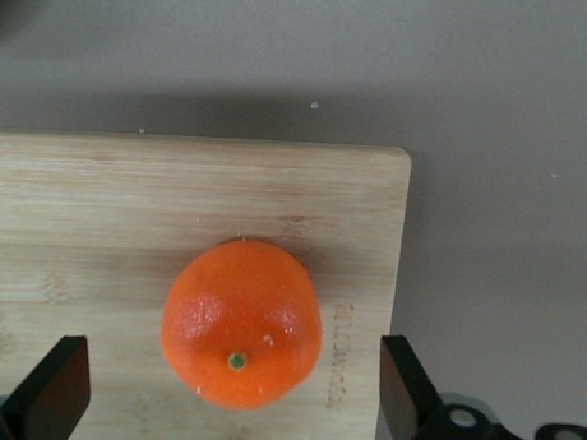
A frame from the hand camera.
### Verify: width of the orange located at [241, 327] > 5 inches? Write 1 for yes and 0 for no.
0

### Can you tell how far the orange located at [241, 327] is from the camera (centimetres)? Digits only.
20.5

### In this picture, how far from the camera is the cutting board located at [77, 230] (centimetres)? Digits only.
25.1

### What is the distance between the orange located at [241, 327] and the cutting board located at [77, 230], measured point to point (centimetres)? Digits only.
10.3

